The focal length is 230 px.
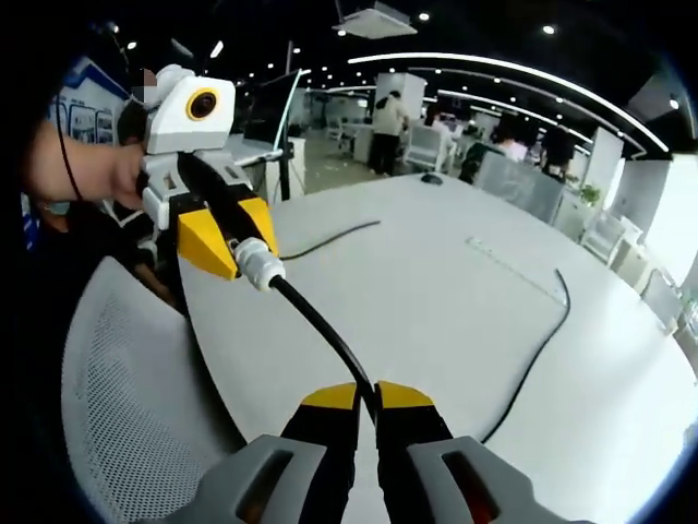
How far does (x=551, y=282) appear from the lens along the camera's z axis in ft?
1.42

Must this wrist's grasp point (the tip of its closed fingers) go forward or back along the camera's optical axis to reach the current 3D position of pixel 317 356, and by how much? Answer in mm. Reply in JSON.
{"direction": "forward", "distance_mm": 142}

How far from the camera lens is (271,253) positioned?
0.11 meters

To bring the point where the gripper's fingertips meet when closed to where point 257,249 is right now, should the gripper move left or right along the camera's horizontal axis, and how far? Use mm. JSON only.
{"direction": "left", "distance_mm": 58}

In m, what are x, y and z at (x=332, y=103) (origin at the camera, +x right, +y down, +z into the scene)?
(-0.657, -3.986, 4.394)

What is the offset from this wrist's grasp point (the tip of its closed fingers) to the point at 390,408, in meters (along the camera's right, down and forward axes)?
(0.008, -0.008, -0.048)

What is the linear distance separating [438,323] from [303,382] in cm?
20.6

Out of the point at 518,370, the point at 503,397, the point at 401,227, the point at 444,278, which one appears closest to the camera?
the point at 503,397

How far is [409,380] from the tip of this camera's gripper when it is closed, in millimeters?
152

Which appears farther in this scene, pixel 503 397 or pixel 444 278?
pixel 444 278

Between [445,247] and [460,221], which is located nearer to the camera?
[445,247]

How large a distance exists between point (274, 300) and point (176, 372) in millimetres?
185

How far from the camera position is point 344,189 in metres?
0.73

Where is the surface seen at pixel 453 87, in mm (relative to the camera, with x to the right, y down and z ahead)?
(2227, -4375, 3870)

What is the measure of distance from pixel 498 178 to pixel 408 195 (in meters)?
0.58

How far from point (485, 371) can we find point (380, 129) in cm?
356.5

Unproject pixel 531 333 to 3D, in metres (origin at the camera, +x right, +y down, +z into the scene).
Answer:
(0.297, 0.108, 0.308)

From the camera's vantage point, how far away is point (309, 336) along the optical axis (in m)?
0.29

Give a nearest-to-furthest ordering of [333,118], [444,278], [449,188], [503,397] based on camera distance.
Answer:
[503,397], [444,278], [449,188], [333,118]

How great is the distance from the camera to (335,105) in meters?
4.42

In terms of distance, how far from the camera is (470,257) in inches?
18.66

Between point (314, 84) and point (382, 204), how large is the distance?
5672 mm

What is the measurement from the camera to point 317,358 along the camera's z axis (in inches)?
10.41

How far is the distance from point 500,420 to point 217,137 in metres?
0.41

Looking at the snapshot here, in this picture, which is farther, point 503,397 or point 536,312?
point 536,312

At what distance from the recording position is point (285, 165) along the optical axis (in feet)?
2.30

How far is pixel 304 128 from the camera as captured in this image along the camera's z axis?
14.663ft
